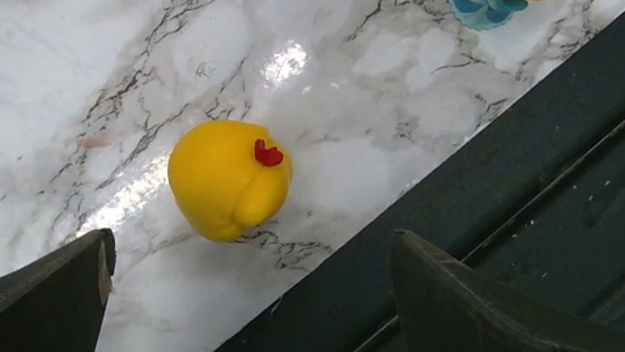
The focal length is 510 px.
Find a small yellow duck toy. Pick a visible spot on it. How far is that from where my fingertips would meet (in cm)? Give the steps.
Where the fingertips would meet: pixel (249, 244), depth ~ 14.9 cm
Small yellow duck toy: pixel (232, 173), depth ~ 14.4 cm
Ahead = object depth - fingertip depth = 14.4 - 14.9 = -0.5 cm
Right of the fingertips ~ -0.5 cm
Down from the fingertips ~ -2.1 cm
Straight-line distance = sqrt(ahead**2 + right**2 + down**2) = sqrt((-0.5)**2 + (-0.5)**2 + (-2.1)**2) = 2.2 cm
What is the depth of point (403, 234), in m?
0.143
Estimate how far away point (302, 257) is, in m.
0.197
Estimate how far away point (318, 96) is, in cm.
20.0
